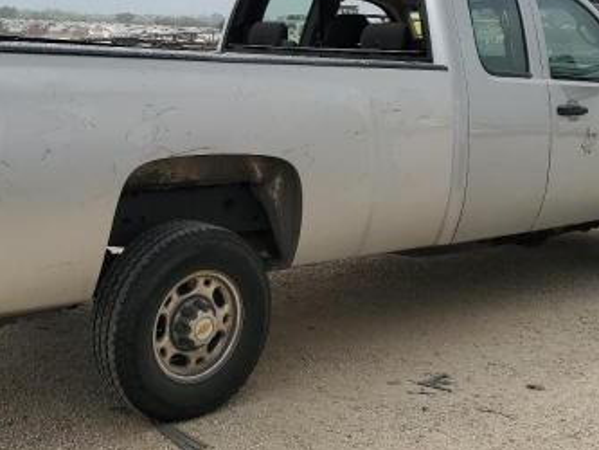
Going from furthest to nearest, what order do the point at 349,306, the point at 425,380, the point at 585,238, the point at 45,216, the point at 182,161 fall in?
the point at 585,238
the point at 349,306
the point at 425,380
the point at 182,161
the point at 45,216

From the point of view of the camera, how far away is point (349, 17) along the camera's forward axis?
5.79 meters

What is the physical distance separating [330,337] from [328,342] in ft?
0.29

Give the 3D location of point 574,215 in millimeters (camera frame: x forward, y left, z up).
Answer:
(5535, -1575, 62)

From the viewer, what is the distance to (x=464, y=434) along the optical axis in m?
3.81

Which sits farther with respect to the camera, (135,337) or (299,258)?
(299,258)

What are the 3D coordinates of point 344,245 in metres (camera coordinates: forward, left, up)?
(4.25, -0.20, -0.09)

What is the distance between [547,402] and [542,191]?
137 centimetres

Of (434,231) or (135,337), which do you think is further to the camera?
(434,231)

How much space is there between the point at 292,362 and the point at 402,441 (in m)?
0.95

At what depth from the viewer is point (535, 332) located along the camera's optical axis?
17.0ft

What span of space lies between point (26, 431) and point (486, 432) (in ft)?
5.94

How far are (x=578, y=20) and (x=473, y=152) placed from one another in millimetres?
1486

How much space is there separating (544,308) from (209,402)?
2583 millimetres

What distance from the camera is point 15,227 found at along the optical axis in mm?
3079

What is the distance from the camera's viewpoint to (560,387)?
14.3ft

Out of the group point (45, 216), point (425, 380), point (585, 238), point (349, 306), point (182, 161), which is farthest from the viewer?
point (585, 238)

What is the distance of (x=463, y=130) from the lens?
15.1 feet

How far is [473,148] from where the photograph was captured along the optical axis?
4.66 meters

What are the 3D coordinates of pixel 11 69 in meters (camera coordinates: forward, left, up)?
(3.00, 0.94, 0.51)

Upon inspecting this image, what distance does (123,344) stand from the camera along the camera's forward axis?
11.3 feet

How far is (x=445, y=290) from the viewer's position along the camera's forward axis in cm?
597
